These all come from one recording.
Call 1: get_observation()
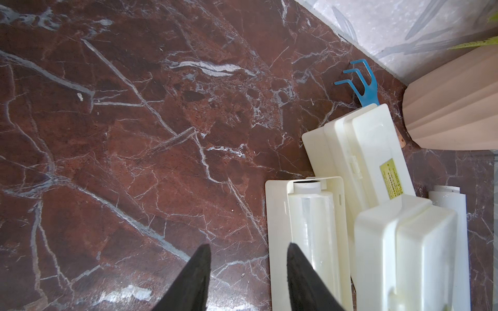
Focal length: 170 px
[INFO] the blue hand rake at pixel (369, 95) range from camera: 337 millimeters
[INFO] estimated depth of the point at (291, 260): 83 millimeters
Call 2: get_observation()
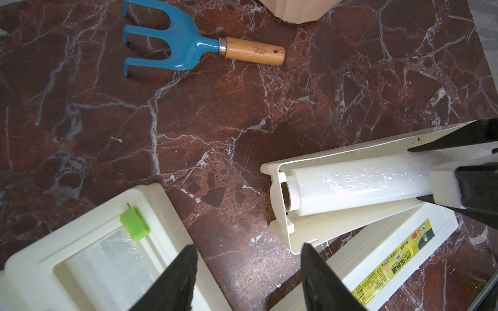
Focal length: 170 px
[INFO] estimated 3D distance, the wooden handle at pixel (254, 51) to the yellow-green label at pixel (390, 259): 334 millimeters
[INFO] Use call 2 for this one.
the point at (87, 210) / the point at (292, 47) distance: 324 millimeters
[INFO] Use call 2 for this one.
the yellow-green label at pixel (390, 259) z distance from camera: 255 millimeters
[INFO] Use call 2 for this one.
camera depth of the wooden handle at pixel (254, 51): 221 millimeters
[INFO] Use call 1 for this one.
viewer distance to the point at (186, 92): 236 millimeters
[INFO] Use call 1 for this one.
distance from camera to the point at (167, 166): 220 millimeters
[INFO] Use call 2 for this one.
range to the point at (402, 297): 301 millimeters
